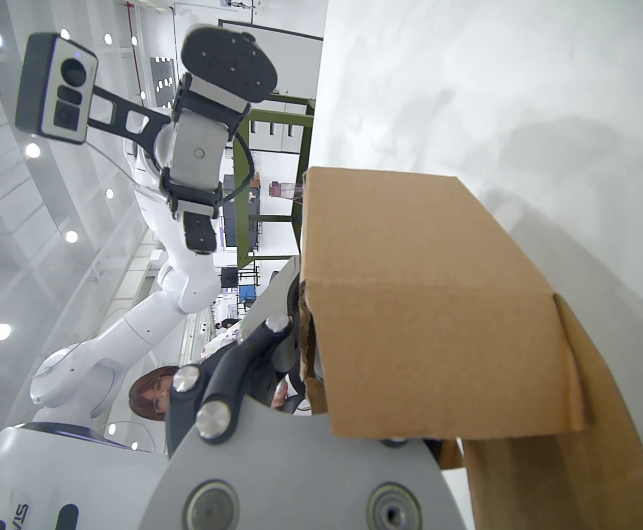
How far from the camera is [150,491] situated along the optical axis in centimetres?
31.4

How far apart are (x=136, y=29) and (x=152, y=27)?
355mm

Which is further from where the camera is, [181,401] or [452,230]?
[452,230]

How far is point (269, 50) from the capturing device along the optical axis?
118.2 centimetres

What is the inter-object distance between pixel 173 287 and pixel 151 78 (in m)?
7.08

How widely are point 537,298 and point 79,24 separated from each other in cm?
659.1

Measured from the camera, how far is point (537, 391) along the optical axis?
0.06m

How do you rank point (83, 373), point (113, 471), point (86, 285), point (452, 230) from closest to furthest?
point (452, 230), point (113, 471), point (83, 373), point (86, 285)

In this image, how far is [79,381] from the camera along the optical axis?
0.40 meters

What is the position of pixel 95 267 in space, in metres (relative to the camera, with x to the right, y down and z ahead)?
(-4.182, 0.325, 4.278)

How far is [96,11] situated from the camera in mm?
3751

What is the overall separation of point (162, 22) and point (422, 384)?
737.5cm

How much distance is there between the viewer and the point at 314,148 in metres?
0.47

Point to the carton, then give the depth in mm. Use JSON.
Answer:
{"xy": [427, 321], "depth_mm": 67}

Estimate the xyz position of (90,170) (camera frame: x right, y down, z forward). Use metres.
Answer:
(-4.236, -1.478, 4.187)

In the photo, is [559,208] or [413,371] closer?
[413,371]

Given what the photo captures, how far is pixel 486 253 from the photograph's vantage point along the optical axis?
8.5cm

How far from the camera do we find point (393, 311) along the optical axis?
6.7cm
